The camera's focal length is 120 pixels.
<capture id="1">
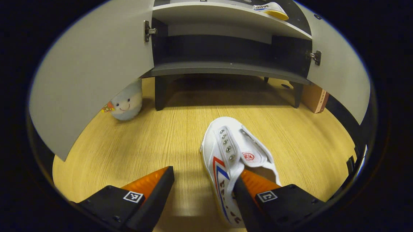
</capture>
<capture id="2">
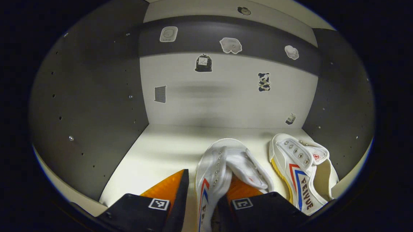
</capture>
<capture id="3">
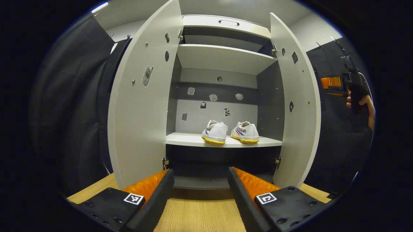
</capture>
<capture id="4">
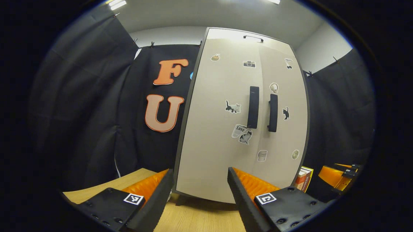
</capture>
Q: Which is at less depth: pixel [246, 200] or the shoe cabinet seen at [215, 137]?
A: Pixel [246, 200].
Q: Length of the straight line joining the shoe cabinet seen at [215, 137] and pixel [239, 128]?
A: Around 9 cm.
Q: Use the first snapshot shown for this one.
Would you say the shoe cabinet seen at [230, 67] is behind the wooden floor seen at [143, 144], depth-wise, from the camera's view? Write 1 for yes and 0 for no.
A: 1
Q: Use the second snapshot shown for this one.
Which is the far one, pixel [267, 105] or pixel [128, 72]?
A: Pixel [267, 105].
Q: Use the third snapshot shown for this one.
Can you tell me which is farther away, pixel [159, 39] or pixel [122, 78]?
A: Pixel [159, 39].
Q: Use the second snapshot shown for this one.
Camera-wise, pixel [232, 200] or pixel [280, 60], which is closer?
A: Pixel [232, 200].
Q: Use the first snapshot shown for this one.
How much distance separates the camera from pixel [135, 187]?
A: Around 8 cm.
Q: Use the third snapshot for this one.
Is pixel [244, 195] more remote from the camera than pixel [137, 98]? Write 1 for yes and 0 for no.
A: 0
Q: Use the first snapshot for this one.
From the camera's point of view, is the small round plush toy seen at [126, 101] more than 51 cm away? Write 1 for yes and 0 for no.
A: 0
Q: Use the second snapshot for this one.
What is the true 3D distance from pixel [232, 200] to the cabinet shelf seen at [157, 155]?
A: Around 20 cm.
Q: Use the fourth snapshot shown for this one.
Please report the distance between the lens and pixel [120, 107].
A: Around 78 cm.
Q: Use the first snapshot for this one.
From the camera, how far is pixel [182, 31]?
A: Around 33 cm.
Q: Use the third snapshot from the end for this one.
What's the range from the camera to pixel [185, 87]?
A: Around 26 cm.
